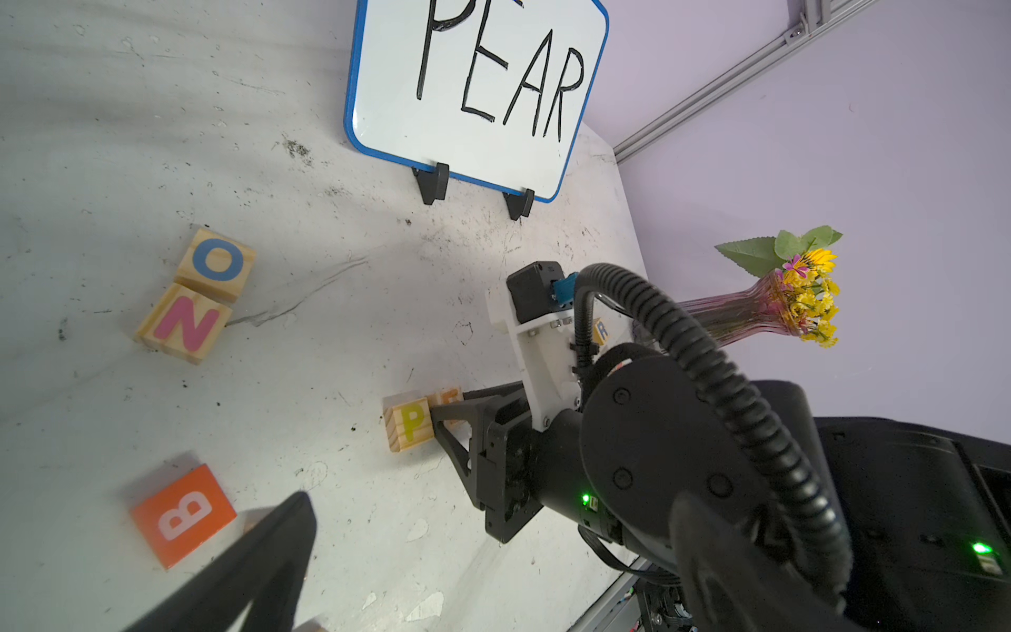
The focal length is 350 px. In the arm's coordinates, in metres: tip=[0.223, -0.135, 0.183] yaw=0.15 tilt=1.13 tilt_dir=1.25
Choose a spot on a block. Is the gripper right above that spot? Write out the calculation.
Block: at (184, 323)
Where the gripper would land: (290, 506)
Error right in the image ≈ -0.076 m
Error up in the image ≈ 0.079 m
Image right, in the arm's axes = (cos(yaw), sin(yaw)) = (cos(0.15), sin(0.15)) = (0.989, 0.149)
Image up, in the arm's axes = (-sin(yaw), cos(yaw)) = (-0.149, 0.989)
Move = error right × image right + error up × image up = -0.076 × (0.989, 0.149) + 0.079 × (-0.149, 0.989) = (-0.087, 0.067) m
New position = tip + move = (0.223, -0.135) + (-0.087, 0.067) = (0.136, -0.068) m
Length of the move = √((-0.087)² + 0.067²) = 0.110 m
Lined up (within 0.02 m)? 0.110 ≥ 0.02, so no
